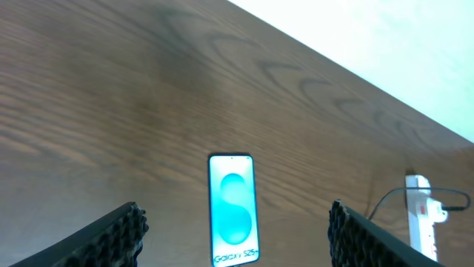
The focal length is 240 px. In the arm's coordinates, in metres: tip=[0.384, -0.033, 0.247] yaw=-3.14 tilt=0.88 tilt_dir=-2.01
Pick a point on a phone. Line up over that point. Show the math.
Phone: at (232, 193)
Spot straight below the gripper: (146, 212)
Error right in the image ≈ 0.117 m
Error up in the image ≈ 0.030 m
Image right, in the arm's axes = (cos(yaw), sin(yaw)) = (cos(-3.14), sin(-3.14)) = (-1.000, -0.002)
Image up, in the arm's axes = (-sin(yaw), cos(yaw)) = (0.002, -1.000)
Move = error right × image right + error up × image up = 0.117 × (-1.000, -0.002) + 0.030 × (0.002, -1.000) = (-0.117, -0.030) m
Target = tip + move = (0.384, -0.033) + (-0.117, -0.030) = (0.267, -0.063) m
Distance to move = √((-0.117)² + (-0.030)²) = 0.121 m
Lined up before moving (within 0.02 m)? 0.121 ≥ 0.02, so no
